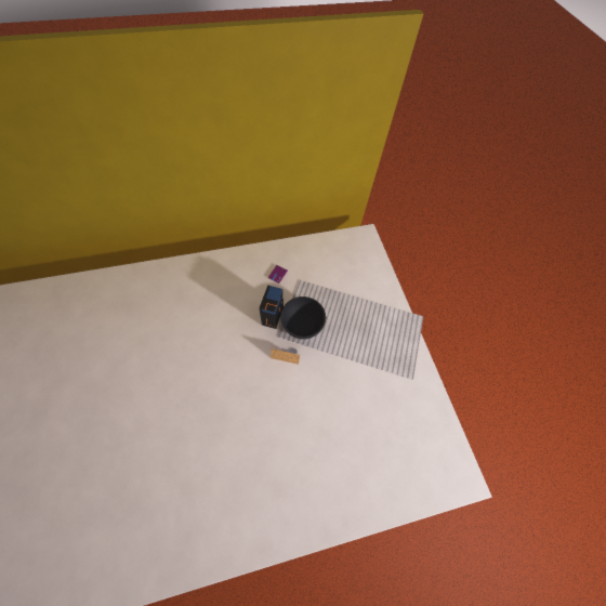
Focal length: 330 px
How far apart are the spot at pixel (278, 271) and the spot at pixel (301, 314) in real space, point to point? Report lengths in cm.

17.0 cm.

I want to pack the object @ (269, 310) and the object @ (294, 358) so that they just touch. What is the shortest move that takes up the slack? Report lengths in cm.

7.8 cm.

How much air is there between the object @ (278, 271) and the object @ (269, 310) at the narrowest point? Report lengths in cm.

7.8 cm.

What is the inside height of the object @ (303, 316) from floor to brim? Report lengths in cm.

5.0 cm.

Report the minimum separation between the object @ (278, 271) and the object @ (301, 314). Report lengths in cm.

10.0 cm.

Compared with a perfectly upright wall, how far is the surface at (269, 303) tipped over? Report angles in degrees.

89°.

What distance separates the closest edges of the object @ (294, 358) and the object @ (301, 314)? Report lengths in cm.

4.7 cm.

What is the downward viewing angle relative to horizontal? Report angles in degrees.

62°.

